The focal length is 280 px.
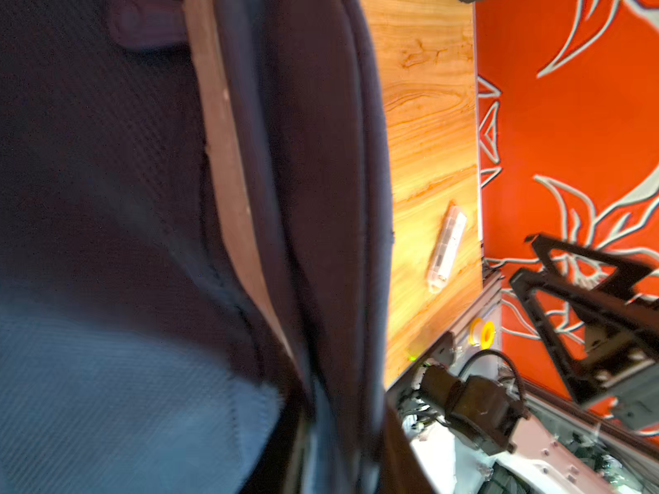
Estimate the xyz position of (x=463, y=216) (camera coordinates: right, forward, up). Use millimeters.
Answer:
(229, 465, 49)

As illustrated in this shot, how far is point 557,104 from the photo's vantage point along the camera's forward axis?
17.69 inches

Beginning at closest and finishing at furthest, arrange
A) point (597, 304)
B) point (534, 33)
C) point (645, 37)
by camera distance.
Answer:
point (597, 304)
point (645, 37)
point (534, 33)

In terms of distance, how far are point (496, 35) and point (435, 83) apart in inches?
8.31

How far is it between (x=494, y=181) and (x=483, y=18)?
284 mm

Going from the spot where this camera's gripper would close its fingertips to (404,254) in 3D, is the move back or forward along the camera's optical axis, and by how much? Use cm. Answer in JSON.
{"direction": "forward", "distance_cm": 32.1}

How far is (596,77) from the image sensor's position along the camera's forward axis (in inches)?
15.77

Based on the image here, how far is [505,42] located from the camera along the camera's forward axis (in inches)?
18.49

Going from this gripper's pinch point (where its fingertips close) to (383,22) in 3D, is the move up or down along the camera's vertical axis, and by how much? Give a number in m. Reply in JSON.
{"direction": "up", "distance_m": 0.298}

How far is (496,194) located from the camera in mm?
583

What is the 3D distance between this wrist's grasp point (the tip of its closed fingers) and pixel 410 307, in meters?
0.38

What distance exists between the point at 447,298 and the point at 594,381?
0.36m

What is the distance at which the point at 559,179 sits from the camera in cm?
48.7

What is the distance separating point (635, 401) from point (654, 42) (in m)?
0.47

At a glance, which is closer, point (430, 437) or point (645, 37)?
point (645, 37)

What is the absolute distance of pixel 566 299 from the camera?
16.7 centimetres

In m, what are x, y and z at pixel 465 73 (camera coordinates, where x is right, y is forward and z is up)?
(0.219, 0.432, 0.261)

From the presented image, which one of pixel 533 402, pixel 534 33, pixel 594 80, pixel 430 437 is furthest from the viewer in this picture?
pixel 533 402

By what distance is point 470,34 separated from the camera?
0.42m

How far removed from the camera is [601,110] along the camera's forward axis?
0.41 metres

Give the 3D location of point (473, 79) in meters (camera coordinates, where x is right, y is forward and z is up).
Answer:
(0.240, 0.448, 0.262)

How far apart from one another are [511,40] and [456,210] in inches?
11.71

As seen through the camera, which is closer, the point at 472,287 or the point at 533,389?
the point at 472,287

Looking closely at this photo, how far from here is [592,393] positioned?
159mm

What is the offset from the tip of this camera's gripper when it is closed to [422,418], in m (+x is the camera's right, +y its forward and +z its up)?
(0.172, 0.423, -0.247)

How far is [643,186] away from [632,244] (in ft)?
0.30

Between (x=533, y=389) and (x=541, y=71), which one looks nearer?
(x=541, y=71)
